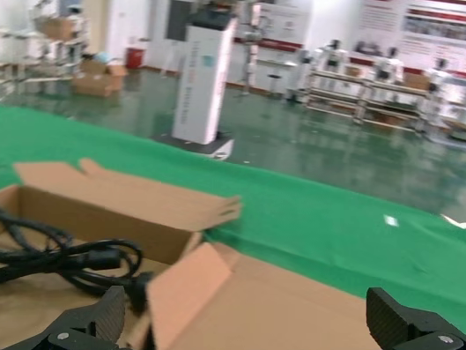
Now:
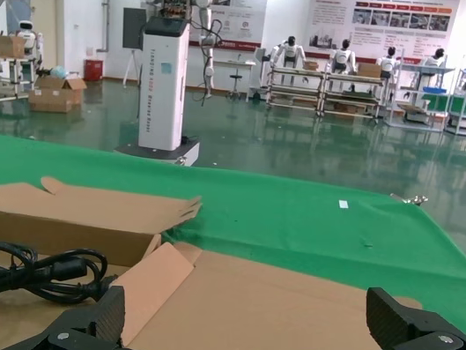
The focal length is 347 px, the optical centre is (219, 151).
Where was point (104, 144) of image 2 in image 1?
[139, 131]
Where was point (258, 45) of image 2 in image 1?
[300, 46]
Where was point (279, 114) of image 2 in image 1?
[315, 118]
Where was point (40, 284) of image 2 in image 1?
[73, 271]
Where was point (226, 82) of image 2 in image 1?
[264, 81]
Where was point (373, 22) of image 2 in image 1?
[425, 31]
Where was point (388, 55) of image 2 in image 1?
[438, 68]
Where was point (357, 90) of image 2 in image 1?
[400, 101]
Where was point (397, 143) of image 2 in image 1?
[438, 160]
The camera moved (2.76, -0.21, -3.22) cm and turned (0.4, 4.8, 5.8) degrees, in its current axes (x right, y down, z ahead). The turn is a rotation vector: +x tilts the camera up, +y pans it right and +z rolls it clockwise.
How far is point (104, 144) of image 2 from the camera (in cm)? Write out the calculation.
Match in image 1: (139, 131)
Lens distortion: small
Without the rotation = (139, 131) rotated by (-0.4, -4.8, -5.8) degrees = (106, 143)
Parallax in x = 106 − 104 = 2 px, too small to triangulate
Depth by eye ≈ 354.8 cm
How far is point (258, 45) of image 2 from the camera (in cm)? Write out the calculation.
Match in image 1: (300, 46)
Lens distortion: small
Without the rotation = (300, 46) rotated by (-0.4, -4.8, -5.8) degrees = (259, 44)
Parallax in x = 259 − 258 = 1 px, too small to triangulate
Depth by eye ≈ 646.2 cm
